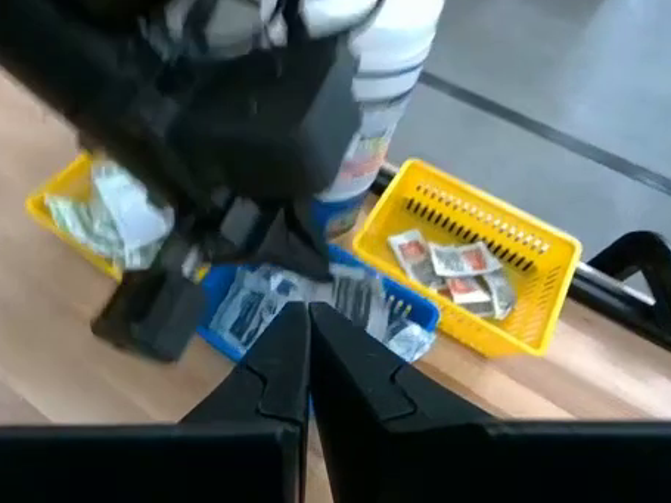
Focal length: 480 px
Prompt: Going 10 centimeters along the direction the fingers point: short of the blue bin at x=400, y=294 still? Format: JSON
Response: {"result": true}

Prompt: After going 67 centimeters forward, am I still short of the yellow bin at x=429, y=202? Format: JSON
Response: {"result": false}

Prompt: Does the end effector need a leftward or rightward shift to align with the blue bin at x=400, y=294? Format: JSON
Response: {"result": "right"}

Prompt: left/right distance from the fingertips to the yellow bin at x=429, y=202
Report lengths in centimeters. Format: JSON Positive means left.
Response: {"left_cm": -13.3}

